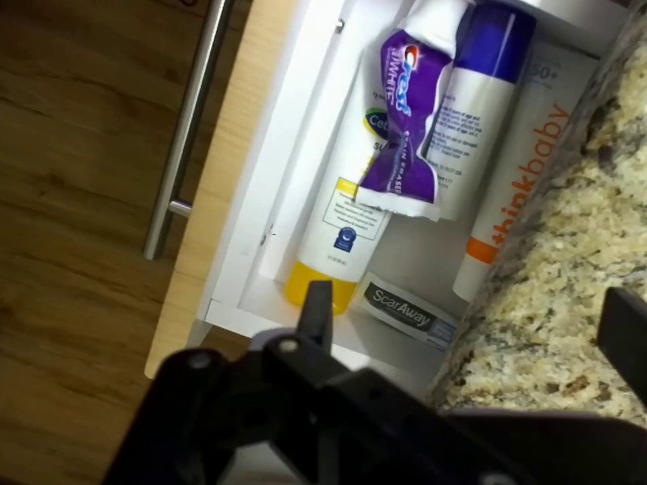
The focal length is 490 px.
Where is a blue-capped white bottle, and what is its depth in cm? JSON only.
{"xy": [492, 49], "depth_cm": 25.8}
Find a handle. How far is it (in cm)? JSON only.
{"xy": [193, 112], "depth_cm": 28.4}
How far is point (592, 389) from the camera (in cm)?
23.7
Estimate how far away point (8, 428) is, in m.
1.321
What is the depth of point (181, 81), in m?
1.003
